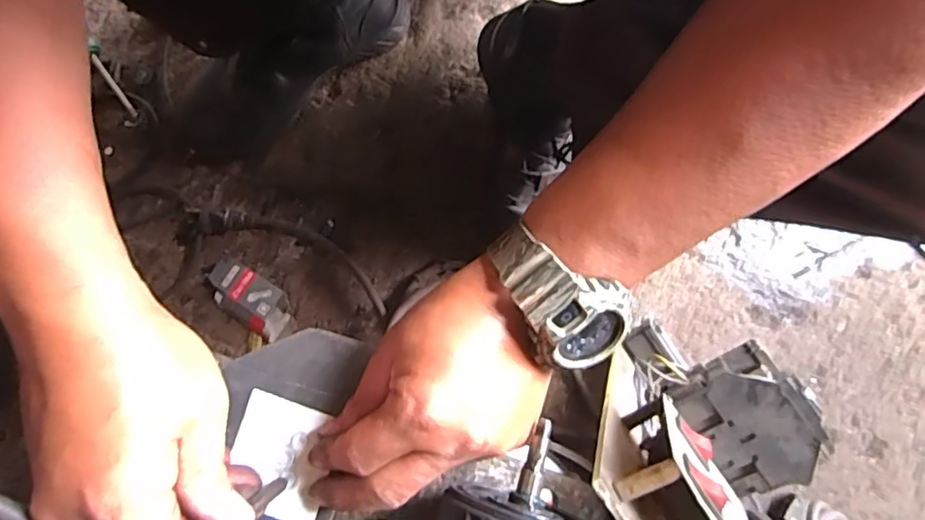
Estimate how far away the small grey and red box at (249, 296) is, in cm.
66.0
